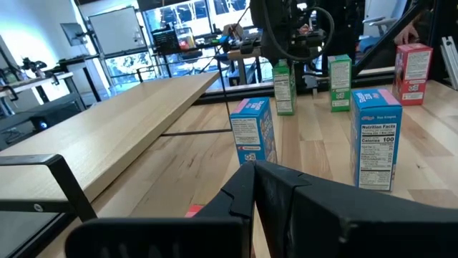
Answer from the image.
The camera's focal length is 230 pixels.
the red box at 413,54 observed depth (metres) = 0.469
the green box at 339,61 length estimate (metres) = 0.127
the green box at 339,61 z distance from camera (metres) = 0.502
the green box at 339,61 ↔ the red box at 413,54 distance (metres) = 0.142
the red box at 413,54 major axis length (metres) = 0.128
